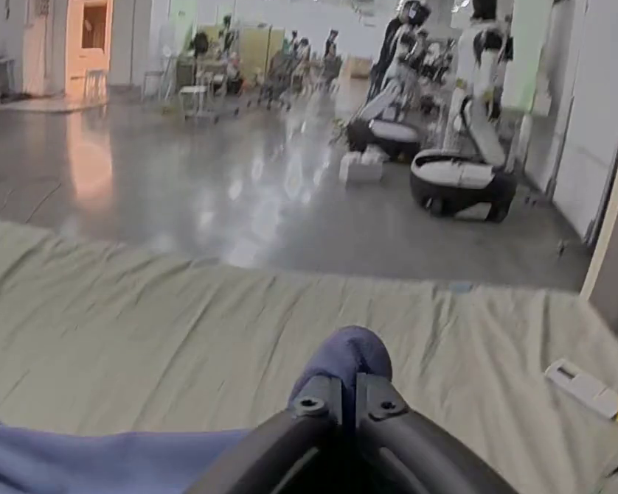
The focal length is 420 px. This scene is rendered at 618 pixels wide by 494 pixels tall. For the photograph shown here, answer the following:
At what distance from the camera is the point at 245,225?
238.1 cm

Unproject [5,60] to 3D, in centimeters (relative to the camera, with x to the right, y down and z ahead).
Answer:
(-538.0, -302.4, 556.5)

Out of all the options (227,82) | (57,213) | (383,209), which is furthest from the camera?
(227,82)

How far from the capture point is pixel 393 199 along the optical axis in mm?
2895

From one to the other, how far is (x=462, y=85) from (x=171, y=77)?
4.95m

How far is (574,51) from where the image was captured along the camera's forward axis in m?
2.50

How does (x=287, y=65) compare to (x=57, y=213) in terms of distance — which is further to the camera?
(x=287, y=65)

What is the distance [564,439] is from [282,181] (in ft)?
9.22

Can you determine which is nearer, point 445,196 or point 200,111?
point 445,196

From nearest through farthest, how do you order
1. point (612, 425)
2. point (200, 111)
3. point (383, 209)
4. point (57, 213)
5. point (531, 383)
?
point (612, 425), point (531, 383), point (57, 213), point (383, 209), point (200, 111)

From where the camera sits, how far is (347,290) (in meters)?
0.88

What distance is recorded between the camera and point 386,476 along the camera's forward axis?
0.08 metres

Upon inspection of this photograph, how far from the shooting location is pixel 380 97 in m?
3.58

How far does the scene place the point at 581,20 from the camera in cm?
236.0

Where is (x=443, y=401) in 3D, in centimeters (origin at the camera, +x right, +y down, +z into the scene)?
(20.1, 24.3, 59.8)

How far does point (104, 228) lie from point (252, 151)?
200.8 cm

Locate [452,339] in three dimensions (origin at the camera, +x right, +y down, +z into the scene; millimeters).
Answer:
(263, 178, 740)

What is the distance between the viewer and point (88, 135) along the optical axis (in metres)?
4.06

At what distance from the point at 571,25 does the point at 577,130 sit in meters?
0.98

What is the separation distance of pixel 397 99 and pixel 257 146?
144.3 cm

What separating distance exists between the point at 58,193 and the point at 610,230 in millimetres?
3031

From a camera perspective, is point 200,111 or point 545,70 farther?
point 200,111

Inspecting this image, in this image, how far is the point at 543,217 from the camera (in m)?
2.70
